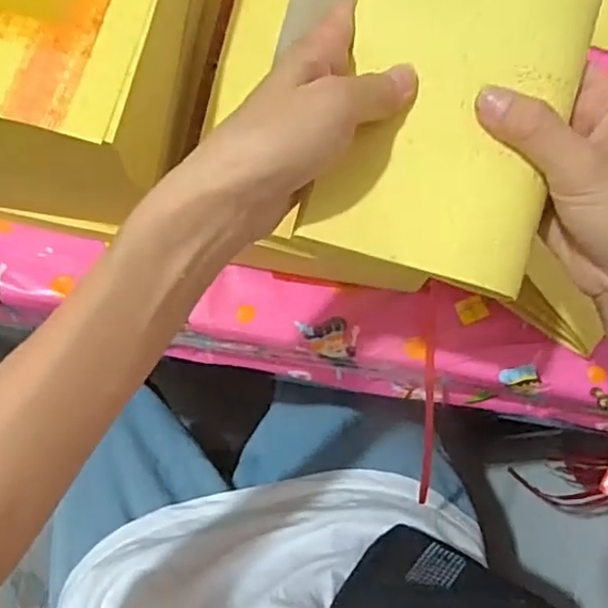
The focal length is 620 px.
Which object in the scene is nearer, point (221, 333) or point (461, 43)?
point (461, 43)

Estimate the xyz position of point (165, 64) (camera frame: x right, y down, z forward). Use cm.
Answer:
(-8.0, -13.6, 37.2)

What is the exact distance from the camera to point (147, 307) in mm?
265

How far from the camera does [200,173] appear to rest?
254mm

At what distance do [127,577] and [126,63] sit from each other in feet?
1.273

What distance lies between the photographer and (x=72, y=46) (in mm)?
328

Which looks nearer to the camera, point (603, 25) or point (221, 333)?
point (221, 333)

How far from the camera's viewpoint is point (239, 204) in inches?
10.27

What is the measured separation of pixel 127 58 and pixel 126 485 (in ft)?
1.287

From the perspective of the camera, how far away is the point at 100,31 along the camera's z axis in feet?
1.093

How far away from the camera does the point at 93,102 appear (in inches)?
12.48

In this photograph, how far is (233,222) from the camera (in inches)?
10.49

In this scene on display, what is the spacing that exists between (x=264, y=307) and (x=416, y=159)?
0.174m

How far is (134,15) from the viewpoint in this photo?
1.109ft

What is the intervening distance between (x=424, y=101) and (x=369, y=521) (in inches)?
13.58

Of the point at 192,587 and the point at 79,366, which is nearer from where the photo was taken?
the point at 79,366

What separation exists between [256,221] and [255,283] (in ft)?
0.544

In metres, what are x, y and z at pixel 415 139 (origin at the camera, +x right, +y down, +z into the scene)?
(0.051, -0.075, 0.300)

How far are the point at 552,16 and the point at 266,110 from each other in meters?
0.141

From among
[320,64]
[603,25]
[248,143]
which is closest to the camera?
[248,143]

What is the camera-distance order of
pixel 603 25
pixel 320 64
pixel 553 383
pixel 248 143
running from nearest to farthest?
1. pixel 248 143
2. pixel 320 64
3. pixel 553 383
4. pixel 603 25

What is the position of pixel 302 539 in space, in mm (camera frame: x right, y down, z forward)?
(-2, 193, 493)

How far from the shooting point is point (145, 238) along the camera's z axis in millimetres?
256
